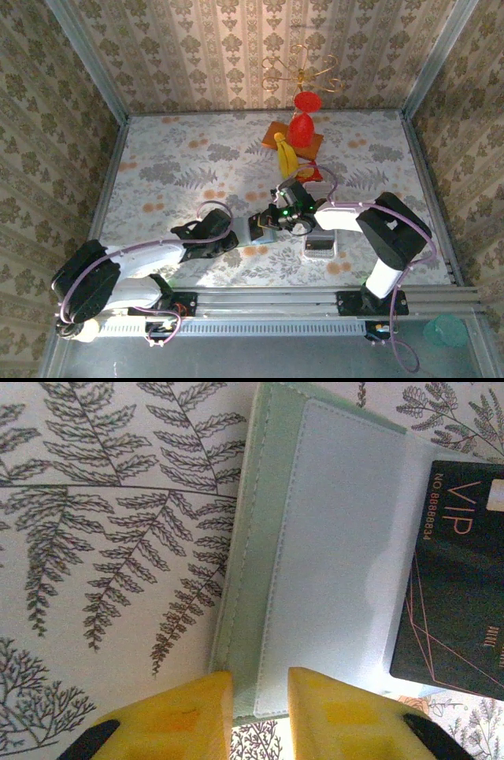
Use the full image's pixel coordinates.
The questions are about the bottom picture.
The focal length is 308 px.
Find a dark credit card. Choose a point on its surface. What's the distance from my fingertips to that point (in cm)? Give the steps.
Where the fingertips would meet: at (260, 683), depth ≈ 9.4 cm
Dark credit card: at (453, 578), depth ≈ 11.3 cm
Ahead = object depth − fingertip depth = 11.3 − 9.4 = 1.9 cm
Right of the fingertips ≈ 7.2 cm
Down from the fingertips ≈ -3.2 cm
Straight-line distance = √(ahead² + right² + down²) = √(1.9² + 7.2² + (-3.2)²) = 8.1 cm
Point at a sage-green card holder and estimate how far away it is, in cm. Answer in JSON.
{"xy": [331, 538], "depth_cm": 10.2}
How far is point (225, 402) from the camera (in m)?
0.081
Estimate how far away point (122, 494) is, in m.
0.075
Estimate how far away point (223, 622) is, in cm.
9.2
